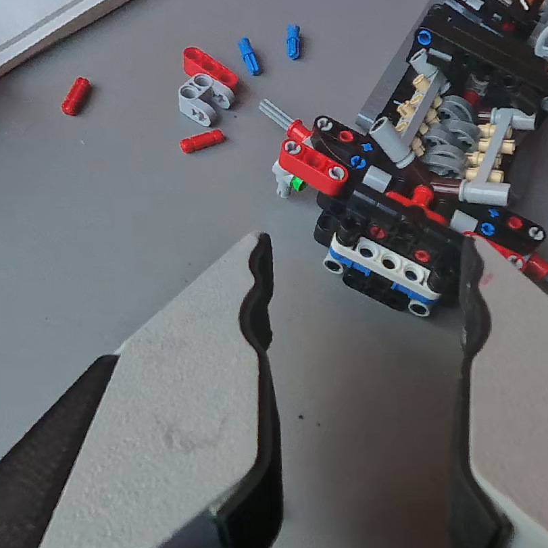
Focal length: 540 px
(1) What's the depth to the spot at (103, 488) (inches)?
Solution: About 2.9 inches.
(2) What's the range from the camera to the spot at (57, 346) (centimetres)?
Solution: About 16.7 centimetres.
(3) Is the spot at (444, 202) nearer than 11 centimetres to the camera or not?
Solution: No.
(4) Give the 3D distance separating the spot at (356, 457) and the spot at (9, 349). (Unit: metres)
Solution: About 0.102 metres.
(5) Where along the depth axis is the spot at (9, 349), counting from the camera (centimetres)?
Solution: About 16.6 centimetres.
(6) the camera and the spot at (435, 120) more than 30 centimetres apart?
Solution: No.
